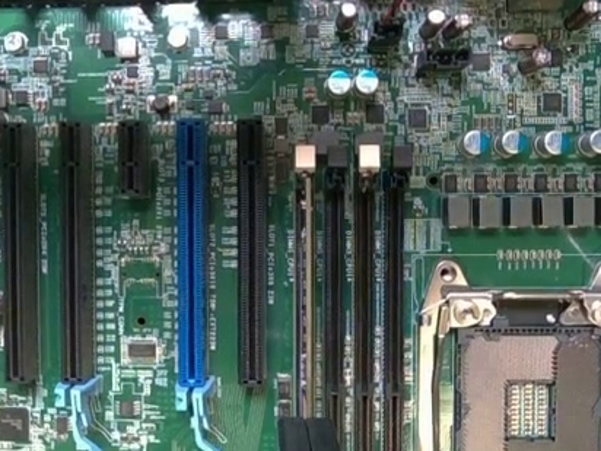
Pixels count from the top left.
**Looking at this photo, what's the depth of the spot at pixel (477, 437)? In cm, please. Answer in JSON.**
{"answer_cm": 20.3}

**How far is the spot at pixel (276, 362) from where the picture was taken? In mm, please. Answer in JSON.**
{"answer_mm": 203}

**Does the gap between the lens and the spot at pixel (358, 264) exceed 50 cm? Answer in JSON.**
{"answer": false}

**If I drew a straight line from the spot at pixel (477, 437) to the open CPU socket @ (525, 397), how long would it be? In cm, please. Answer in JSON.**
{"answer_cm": 2.2}

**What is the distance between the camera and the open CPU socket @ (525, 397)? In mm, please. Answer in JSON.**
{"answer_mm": 204}

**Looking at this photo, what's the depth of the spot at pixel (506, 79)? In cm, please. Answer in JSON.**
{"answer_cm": 20.3}

